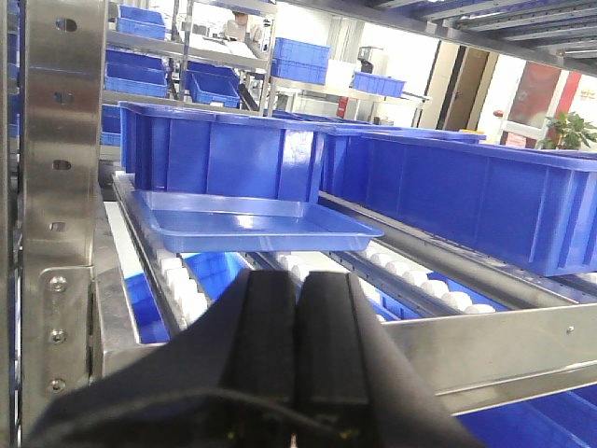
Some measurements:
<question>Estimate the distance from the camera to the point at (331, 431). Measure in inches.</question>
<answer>around 2.8 inches</answer>
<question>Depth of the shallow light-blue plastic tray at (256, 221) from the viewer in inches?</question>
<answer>around 28.7 inches</answer>
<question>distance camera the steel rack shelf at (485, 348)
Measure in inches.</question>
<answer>around 17.3 inches</answer>
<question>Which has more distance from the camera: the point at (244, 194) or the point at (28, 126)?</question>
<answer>the point at (244, 194)</answer>
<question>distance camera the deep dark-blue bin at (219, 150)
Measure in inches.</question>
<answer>around 31.3 inches</answer>
